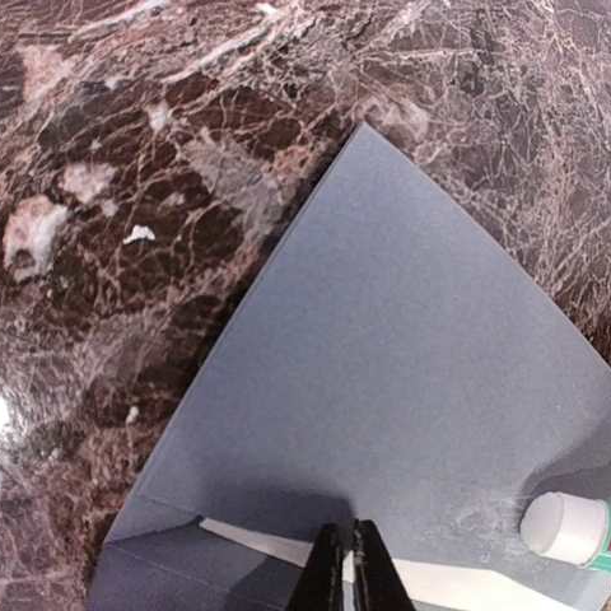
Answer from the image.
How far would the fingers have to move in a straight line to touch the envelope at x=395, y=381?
3.9 cm
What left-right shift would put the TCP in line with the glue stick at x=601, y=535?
7.5 cm to the right
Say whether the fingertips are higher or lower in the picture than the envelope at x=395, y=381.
lower
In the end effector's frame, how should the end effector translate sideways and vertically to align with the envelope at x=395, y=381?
1.1 cm to the right, 3.0 cm up
